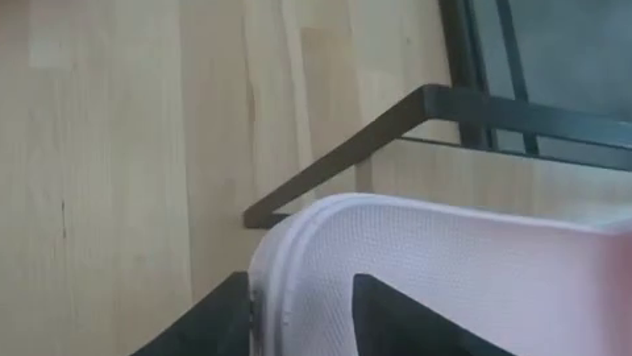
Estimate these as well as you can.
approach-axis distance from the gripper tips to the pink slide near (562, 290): 48 mm
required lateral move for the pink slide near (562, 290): right
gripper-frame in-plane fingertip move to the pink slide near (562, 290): 105 mm to the right, 22 mm down
